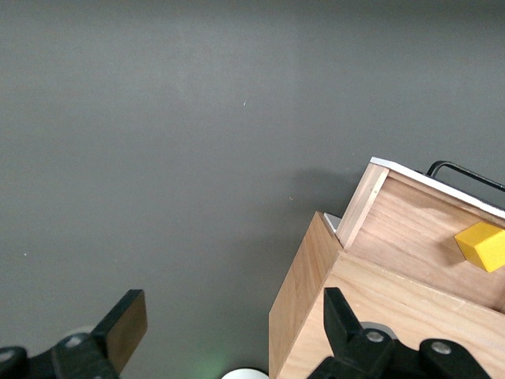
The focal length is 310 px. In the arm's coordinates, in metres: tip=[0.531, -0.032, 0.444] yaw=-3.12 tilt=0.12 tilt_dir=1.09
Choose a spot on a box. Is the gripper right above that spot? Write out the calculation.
Box: pixel (312, 293)
Spot straight below the gripper: (262, 180)
Offset right in the image ≈ 0.076 m
Offset up in the image ≈ -0.144 m
Image right, in the arm's axes = (cos(yaw), sin(yaw)) = (cos(-3.12), sin(-3.12)) = (-1.000, -0.022)
Image up, in the arm's axes = (-sin(yaw), cos(yaw)) = (0.022, -1.000)
Move = offset right × image right + offset up × image up = 0.076 × (-1.000, -0.022) + (-0.144) × (0.022, -1.000) = (-0.079, 0.142) m
Goal = tip + move = (0.531, -0.032) + (-0.079, 0.142) = (0.452, 0.110) m
Distance to move = √((-0.079)² + 0.142²) = 0.162 m
Lined up (within 0.02 m)? 0.162 ≥ 0.02, so no
